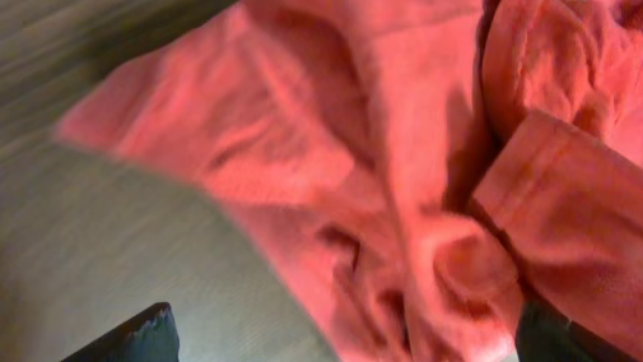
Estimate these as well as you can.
Q: distance between the spot at column 308, row 354 and the spot at column 419, row 102?
(A) 142 millimetres
(B) 68 millimetres
A

Find the distance between the spot at column 353, row 107 and the camera.
(A) 136 millimetres
(B) 63 millimetres
A

What's the range from the camera to the spot at column 577, row 240?
(A) 40 millimetres
(B) 75 millimetres
(C) 140 millimetres
(D) 261 millimetres
C

I need the actual distance from the spot at column 353, row 107 to the spot at column 577, row 240, not the on-screen one.
(A) 92 millimetres
(B) 164 millimetres
A

Please report the distance between the lens and the spot at column 166, row 21.
(A) 157 millimetres
(B) 72 millimetres
A

